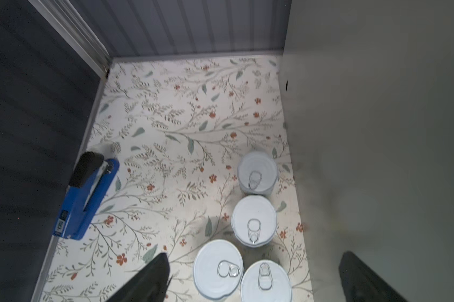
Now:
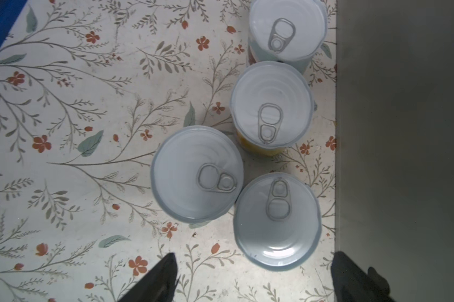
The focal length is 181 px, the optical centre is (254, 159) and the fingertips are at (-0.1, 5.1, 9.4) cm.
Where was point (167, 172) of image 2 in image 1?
[201, 269]
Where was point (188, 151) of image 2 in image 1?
[211, 255]
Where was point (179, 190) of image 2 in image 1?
[208, 280]
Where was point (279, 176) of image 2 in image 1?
[264, 262]
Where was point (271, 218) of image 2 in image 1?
[262, 290]
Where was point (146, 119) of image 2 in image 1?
[183, 232]
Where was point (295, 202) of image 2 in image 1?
[275, 278]
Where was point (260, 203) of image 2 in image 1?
[254, 281]
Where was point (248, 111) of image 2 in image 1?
[241, 226]
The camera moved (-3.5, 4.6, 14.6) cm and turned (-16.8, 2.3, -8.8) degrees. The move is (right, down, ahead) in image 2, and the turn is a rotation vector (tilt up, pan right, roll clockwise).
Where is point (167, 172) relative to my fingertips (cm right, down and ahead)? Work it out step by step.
Match in image 1: (201, 269)
Lens distortion: small, but non-square pixels can throw off triangulation
Depth by eye ~ 14.7 cm
Right of the camera ~ -7.0 cm
Down from the camera ~ 0.9 cm
From the fingertips = (right, down, depth) - fingertips = (-7.0, 0.9, 14.7) - (-0.1, 5.1, 9.4) = (-6.9, -4.2, 5.3) cm
Between the fingers? no
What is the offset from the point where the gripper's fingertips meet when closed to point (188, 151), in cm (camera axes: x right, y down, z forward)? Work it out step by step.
Match in image 1: (211, 255)
Lens distortion: small, but non-square pixels can throw off triangulation
Depth by eye ~ 15.0 cm
Right of the camera = (x - centre x) * depth / focal length = (188 - 254) * 15.0 / 181 = -5.5 cm
Down from the camera = (y - centre y) * depth / focal length = (151 - 159) * 15.0 / 181 = -0.7 cm
From the fingertips = (right, down, depth) - fingertips = (-5.5, -0.7, 15.0) - (-0.1, 5.1, 9.4) = (-5.4, -5.8, 5.6) cm
Between the fingers? no
